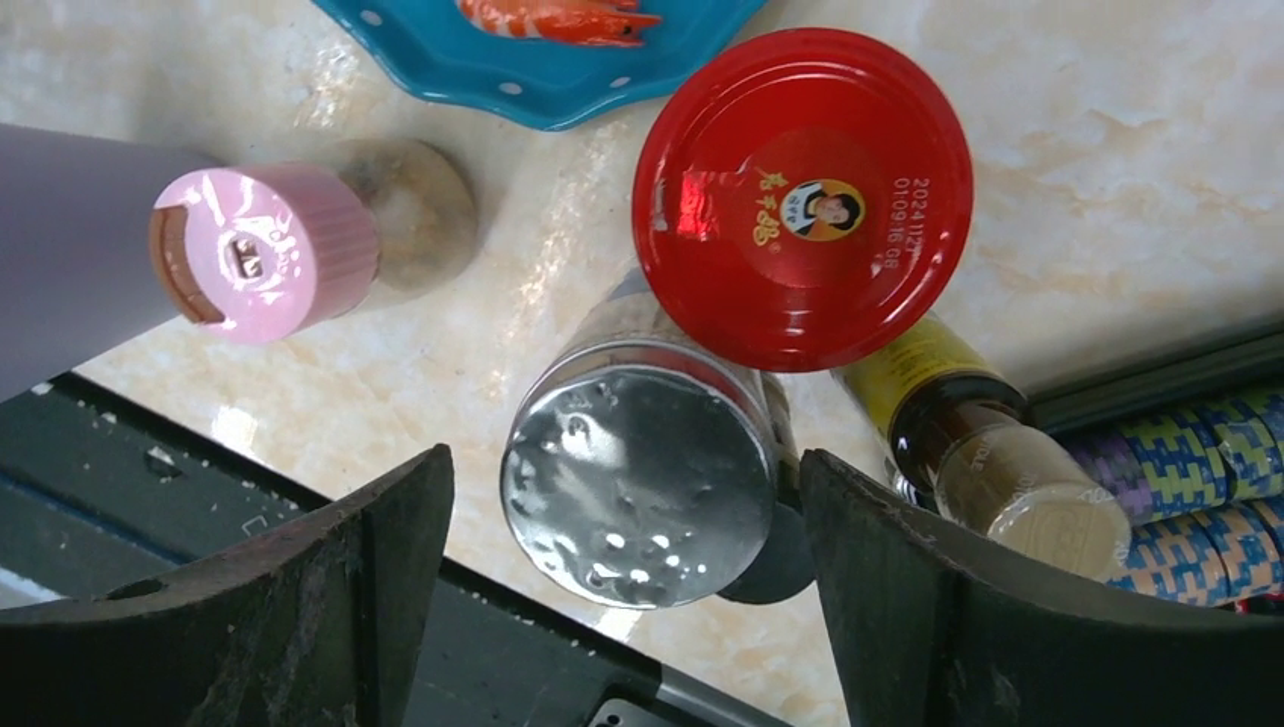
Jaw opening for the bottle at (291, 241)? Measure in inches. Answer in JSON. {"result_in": 1.7}
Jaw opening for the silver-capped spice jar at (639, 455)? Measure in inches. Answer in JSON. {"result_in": 2.3}
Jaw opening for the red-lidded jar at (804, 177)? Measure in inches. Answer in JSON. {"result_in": 2.5}
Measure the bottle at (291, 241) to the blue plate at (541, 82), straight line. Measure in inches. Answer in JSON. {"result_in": 4.5}
